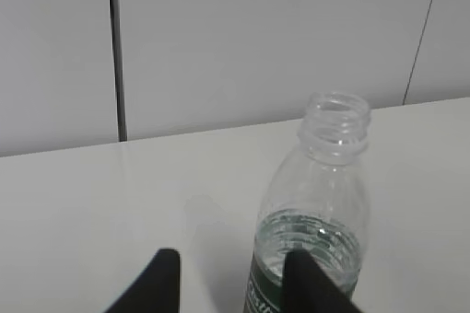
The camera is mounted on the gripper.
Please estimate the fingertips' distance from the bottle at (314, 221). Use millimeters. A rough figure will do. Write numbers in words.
One hundred thirteen millimetres

